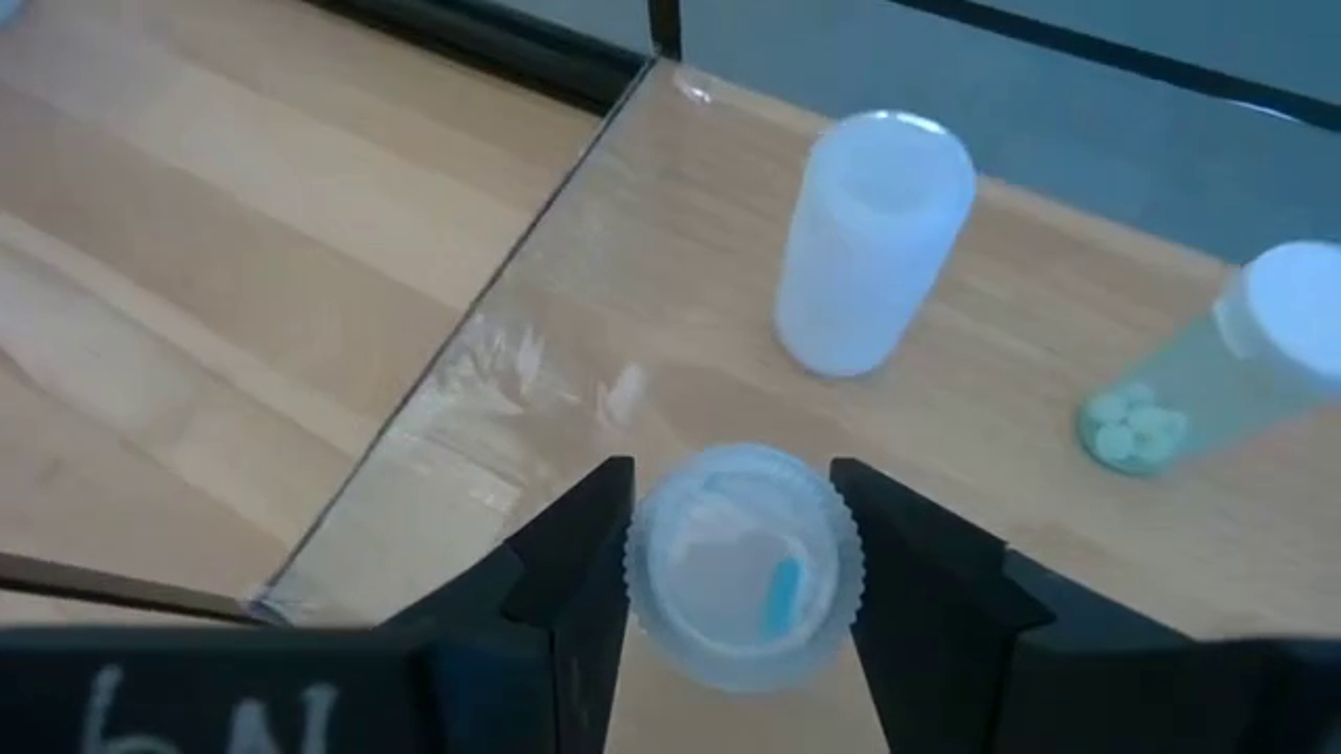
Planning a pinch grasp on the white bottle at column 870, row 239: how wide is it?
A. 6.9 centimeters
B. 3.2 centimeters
B.
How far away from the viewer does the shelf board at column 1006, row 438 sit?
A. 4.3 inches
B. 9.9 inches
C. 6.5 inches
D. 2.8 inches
C.
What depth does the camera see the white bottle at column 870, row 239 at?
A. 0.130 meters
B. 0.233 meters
A.
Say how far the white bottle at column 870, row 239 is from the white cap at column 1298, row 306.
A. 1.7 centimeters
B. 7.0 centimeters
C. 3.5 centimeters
B.
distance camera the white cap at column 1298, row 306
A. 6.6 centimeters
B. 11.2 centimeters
B.
